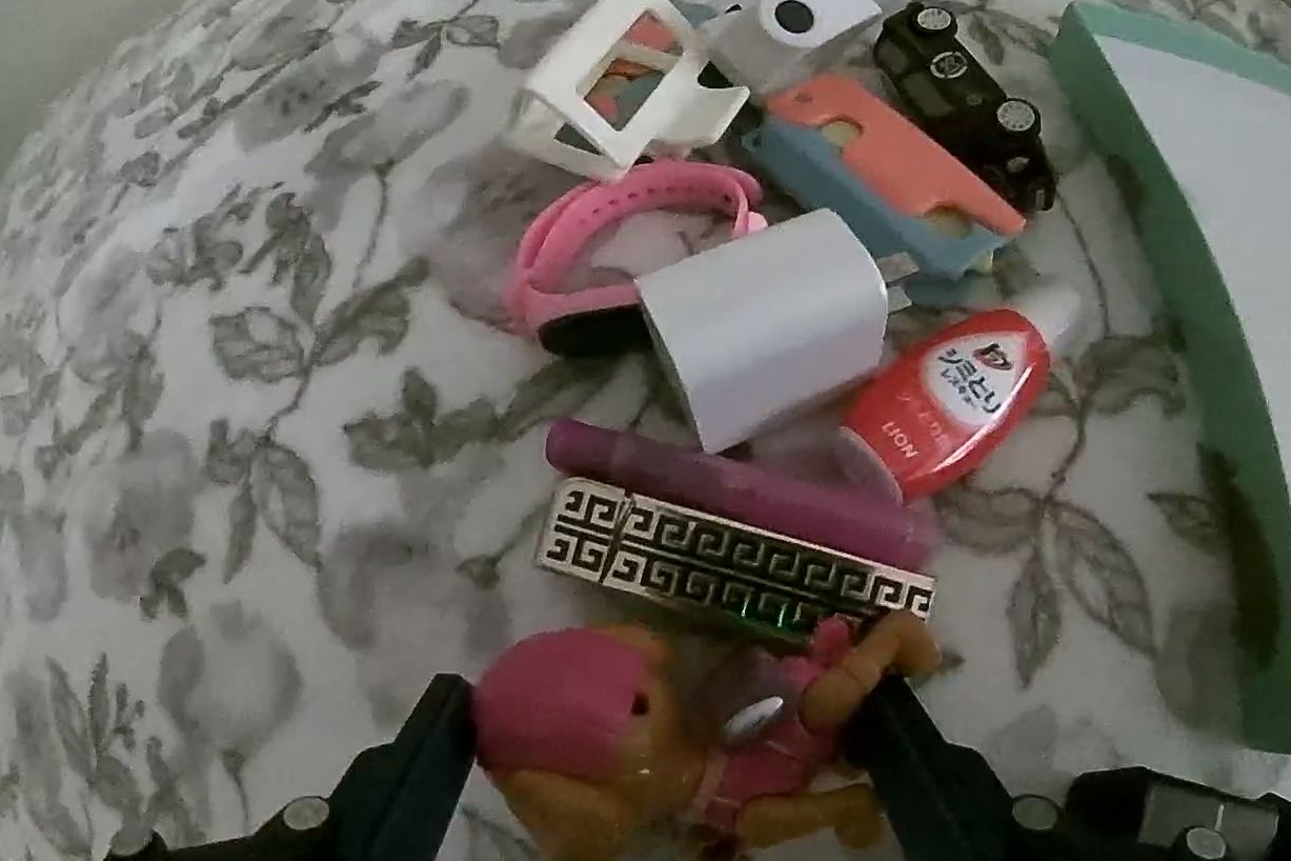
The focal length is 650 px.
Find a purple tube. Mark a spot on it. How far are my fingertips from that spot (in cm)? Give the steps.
Where the fingertips would meet: pixel (662, 686), depth ≈ 13.1 cm
Purple tube: pixel (728, 484), depth ≈ 12.6 cm
Ahead = object depth − fingertip depth = 12.6 − 13.1 = -0.5 cm
Right of the fingertips ≈ 1.3 cm
Down from the fingertips ≈ -4.1 cm
Straight-line distance = √(ahead² + right² + down²) = √((-0.5)² + 1.3² + (-4.1)²) = 4.3 cm
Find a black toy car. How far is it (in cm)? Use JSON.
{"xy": [970, 88], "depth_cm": 12.7}
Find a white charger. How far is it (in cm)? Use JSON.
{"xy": [760, 331], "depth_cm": 10.9}
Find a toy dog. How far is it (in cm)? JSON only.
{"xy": [677, 741], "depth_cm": 10.5}
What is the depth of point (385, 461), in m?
0.159
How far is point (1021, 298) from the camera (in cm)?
12.9
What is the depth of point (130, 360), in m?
0.191
